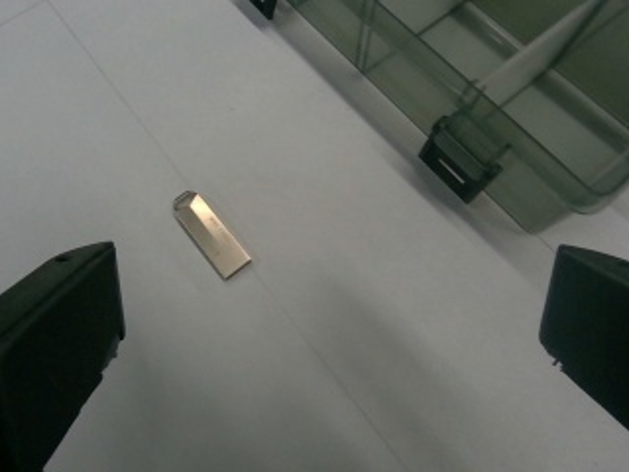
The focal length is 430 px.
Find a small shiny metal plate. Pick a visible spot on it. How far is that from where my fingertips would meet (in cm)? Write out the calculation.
Where the fingertips would meet: pixel (323, 260), depth ≈ 11.2 cm
Small shiny metal plate: pixel (225, 254), depth ≈ 16.3 cm
Ahead = object depth - fingertip depth = 16.3 - 11.2 = 5.1 cm
Right of the fingertips ≈ -3.4 cm
Down from the fingertips ≈ 0.1 cm
Distance = sqrt(ahead^2 + right^2 + down^2) = sqrt(5.1^2 + (-3.4)^2 + 0.1^2) = 6.1 cm
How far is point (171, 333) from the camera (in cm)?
15.6
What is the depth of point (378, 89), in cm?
18.1
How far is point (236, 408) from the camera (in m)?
0.147
